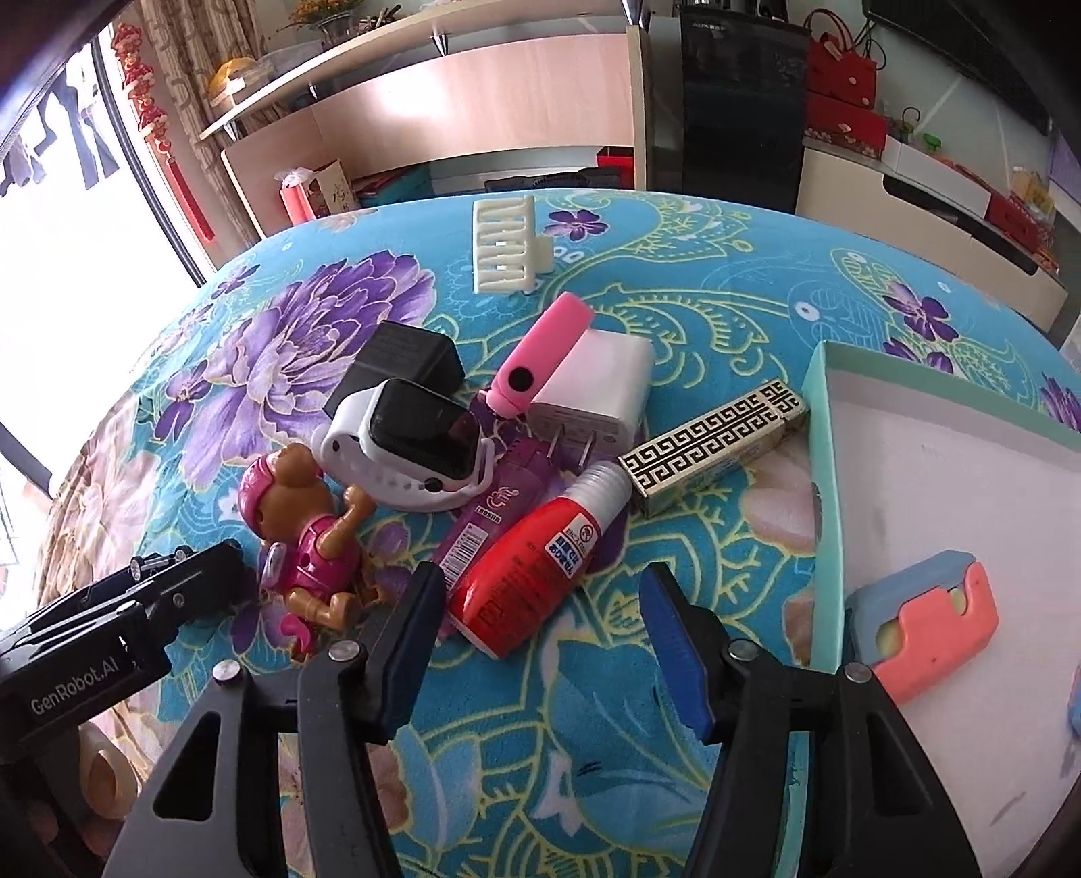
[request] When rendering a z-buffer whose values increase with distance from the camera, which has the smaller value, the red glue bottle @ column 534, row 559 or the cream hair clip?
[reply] the red glue bottle
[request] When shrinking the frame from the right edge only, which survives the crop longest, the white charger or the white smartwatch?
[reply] the white smartwatch
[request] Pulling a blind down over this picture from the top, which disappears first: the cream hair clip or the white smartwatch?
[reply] the cream hair clip
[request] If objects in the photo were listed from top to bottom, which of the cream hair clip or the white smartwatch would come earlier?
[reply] the cream hair clip
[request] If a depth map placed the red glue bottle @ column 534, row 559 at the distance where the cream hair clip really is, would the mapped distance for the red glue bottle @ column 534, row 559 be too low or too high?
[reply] too high
